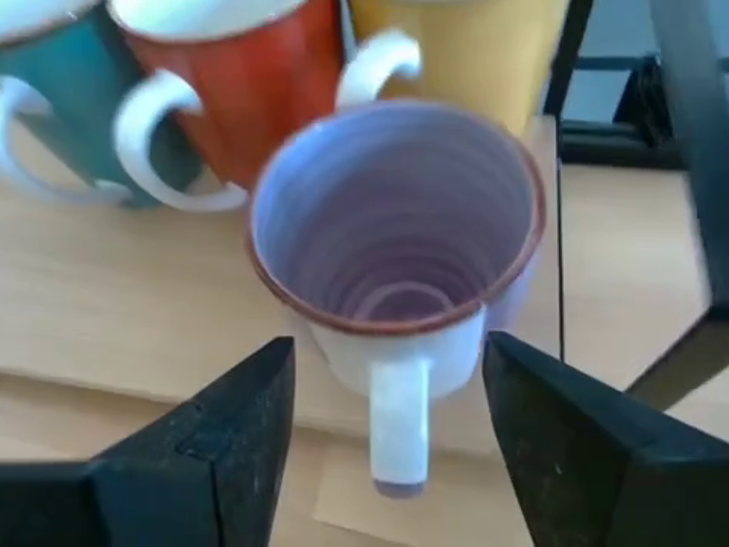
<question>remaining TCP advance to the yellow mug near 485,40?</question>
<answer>10.7 cm</answer>
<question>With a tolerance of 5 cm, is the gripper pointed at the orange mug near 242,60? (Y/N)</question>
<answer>N</answer>
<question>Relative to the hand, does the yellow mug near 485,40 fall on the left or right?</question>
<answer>Right</answer>
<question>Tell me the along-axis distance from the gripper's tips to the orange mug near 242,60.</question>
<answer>10.9 cm</answer>
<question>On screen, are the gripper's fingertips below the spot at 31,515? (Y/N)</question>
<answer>N</answer>
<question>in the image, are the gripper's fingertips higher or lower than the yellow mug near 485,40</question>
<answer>Lower</answer>
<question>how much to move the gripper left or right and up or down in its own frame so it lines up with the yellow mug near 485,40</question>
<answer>4.2 cm to the right and 7.3 cm up</answer>
